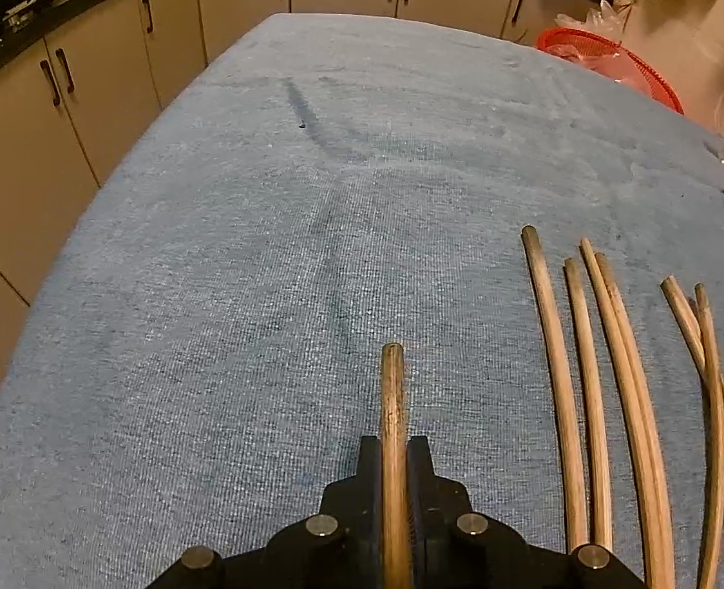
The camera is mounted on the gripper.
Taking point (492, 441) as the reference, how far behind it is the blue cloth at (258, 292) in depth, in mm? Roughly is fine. 29 millimetres.
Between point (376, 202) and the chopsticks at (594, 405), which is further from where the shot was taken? Point (376, 202).
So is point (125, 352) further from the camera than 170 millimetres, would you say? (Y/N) N.
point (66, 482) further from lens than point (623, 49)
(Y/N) N.
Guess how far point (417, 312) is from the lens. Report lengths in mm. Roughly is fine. 156 millimetres.
